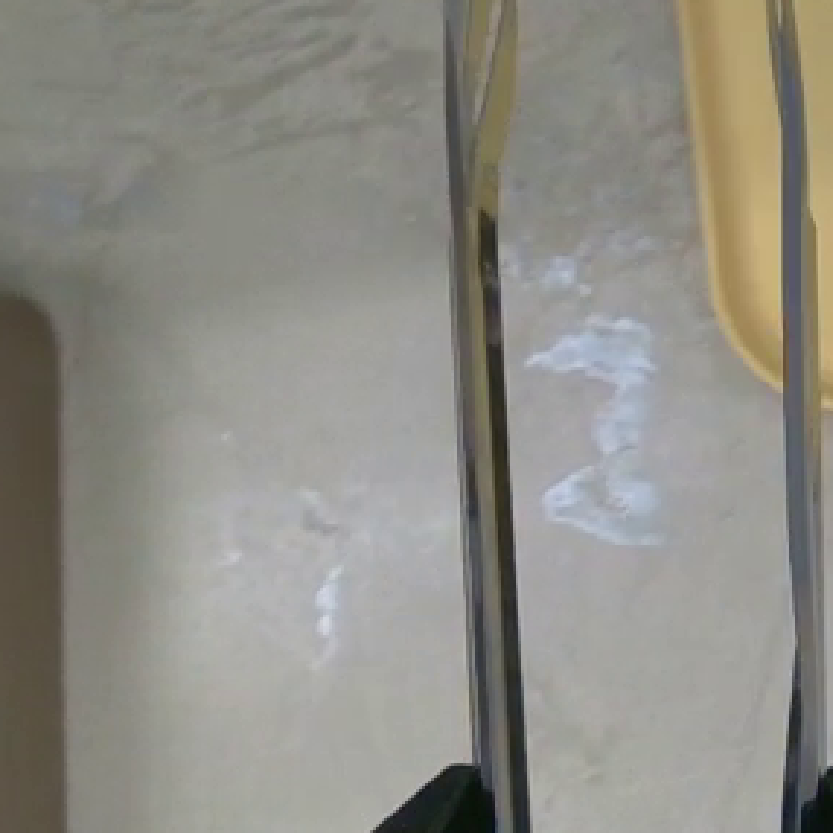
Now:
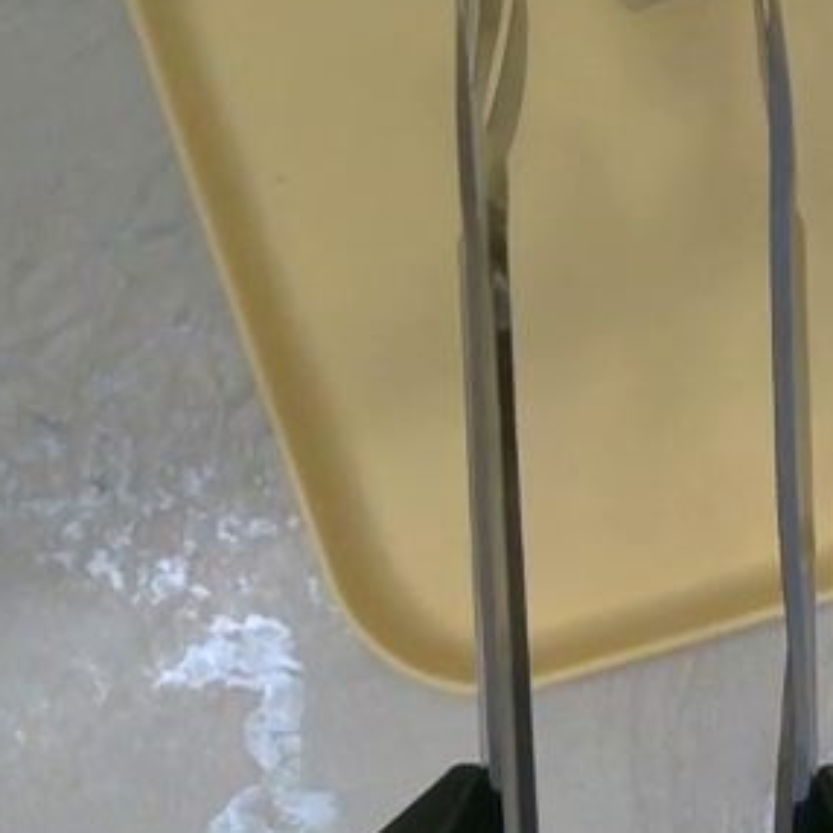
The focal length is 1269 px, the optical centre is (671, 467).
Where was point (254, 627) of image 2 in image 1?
[624, 329]
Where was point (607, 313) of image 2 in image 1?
out of view
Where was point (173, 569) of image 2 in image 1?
[565, 267]
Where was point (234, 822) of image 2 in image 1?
[567, 495]
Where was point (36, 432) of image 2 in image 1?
hidden
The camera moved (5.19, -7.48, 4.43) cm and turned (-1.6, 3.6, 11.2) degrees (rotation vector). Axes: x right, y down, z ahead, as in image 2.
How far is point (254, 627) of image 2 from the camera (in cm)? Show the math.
In image 1: (624, 329)
Lens distortion: small
With the camera's turn undone = (624, 329) rotated by (1.6, -3.6, -11.2) degrees = (514, 312)
Shift in y = 312 − 627 = -315 px
Pixels from centre = 312 − 467 = -155 px
Depth = (focal length × move down − pixels from centre × move ahead) ÷ shift = (1269 × (-7.48) − (-155) × 4.43) ÷ (-315) = (-9492.12 − (-686.65)) ÷ (-315) = -8805.47 ÷ (-315) = 28.0 cm
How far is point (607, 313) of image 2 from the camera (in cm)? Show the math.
In image 1: out of view, so can't triangulate
Depth ≈ 26.4 cm
